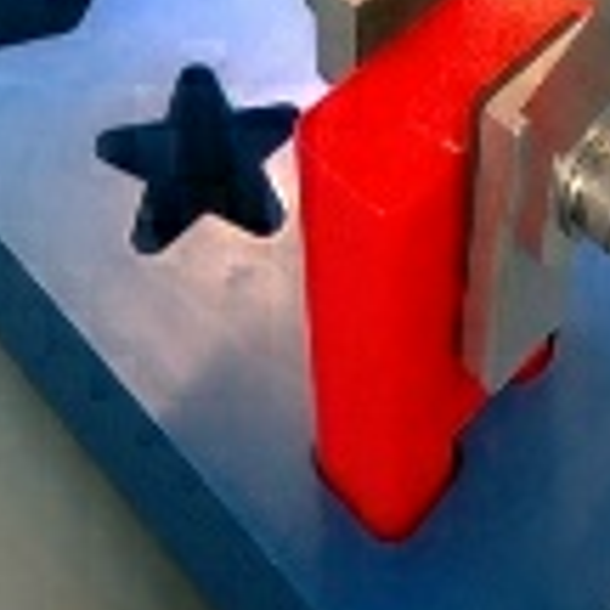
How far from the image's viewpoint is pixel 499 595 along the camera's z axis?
0.473ft

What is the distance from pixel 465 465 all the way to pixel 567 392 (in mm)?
24

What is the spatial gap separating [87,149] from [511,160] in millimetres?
115

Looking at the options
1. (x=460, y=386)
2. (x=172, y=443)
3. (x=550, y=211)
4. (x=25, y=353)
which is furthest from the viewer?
(x=25, y=353)

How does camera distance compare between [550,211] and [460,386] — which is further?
[460,386]

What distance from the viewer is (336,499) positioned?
153 mm

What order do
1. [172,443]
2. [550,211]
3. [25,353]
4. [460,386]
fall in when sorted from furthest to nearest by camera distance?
[25,353] → [172,443] → [460,386] → [550,211]

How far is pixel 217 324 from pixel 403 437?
52 mm

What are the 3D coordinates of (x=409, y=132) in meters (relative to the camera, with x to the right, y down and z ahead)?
(0.014, -0.017, 0.121)

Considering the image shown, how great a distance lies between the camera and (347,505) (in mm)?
152

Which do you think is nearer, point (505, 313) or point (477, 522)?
point (505, 313)

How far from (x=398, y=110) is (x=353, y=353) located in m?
0.027

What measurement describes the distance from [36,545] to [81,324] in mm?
54

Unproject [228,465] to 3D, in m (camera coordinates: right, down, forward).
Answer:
(-0.013, 0.022, 0.158)

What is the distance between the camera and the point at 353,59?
132mm

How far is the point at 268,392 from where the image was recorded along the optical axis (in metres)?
0.166

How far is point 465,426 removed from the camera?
6.31 inches

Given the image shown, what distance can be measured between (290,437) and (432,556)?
1.20 inches

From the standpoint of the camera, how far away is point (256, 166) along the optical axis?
21.1 cm

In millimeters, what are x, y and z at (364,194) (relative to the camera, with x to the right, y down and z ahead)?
(8, -10, 116)

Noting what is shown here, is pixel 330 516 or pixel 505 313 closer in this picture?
pixel 505 313

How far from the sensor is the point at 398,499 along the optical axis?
14.4 centimetres

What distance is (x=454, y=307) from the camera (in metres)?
0.131
